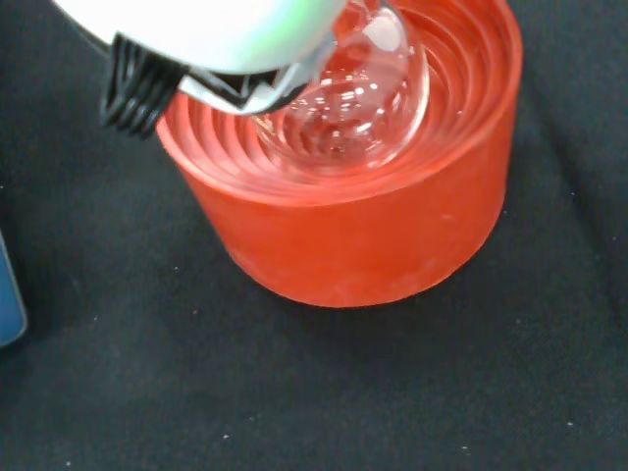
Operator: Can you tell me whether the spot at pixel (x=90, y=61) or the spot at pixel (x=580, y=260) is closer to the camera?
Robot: the spot at pixel (x=580, y=260)
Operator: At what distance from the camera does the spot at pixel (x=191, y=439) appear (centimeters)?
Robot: 15.9 cm
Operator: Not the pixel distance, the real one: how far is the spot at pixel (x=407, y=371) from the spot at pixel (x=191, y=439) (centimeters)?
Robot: 6.0 cm
